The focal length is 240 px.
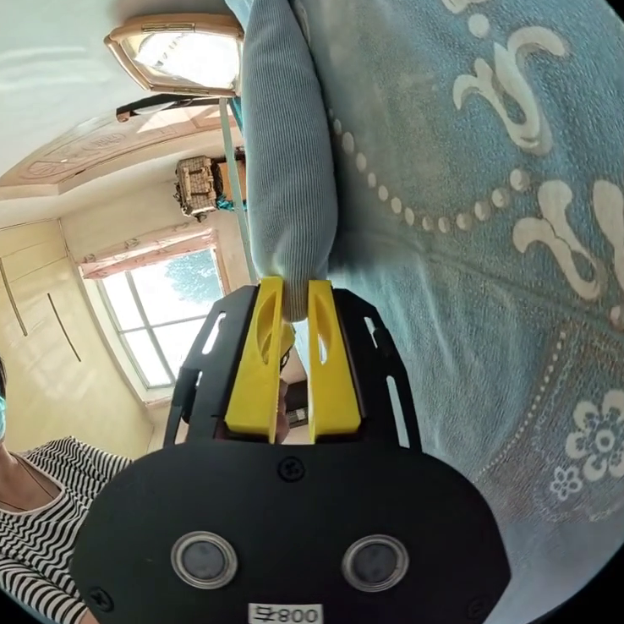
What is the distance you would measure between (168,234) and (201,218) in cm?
91.3

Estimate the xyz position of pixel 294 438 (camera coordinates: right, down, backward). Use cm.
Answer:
(-36.2, 293.7, -508.3)

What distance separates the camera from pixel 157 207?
320.0 centimetres

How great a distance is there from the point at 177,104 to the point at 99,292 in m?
4.731

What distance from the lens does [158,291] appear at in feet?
13.437

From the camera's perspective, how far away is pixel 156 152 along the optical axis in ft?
6.154

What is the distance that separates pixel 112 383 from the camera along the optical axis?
3.957m

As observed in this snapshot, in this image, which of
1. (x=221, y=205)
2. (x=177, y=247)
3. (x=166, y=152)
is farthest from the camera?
(x=177, y=247)

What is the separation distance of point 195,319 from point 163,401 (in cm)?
244.3

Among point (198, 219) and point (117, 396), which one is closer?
point (198, 219)

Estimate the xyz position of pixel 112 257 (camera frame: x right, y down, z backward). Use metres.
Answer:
(-3.670, -0.916, -3.288)

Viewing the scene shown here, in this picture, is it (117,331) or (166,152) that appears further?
(117,331)

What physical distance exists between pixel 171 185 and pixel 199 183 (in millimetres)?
1233

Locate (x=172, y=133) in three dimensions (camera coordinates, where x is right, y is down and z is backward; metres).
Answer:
(-1.419, -1.801, -1.691)

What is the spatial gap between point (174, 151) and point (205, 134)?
1.344 feet

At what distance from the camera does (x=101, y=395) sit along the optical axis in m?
3.457

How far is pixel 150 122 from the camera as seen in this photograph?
4.088 feet

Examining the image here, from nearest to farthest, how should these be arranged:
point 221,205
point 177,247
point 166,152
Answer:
point 166,152 < point 221,205 < point 177,247

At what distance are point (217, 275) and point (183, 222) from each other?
3.925 feet

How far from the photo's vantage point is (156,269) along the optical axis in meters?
3.874

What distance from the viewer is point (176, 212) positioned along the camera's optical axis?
10.964 ft

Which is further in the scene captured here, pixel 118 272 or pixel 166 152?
pixel 118 272

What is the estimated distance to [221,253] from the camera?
3965mm
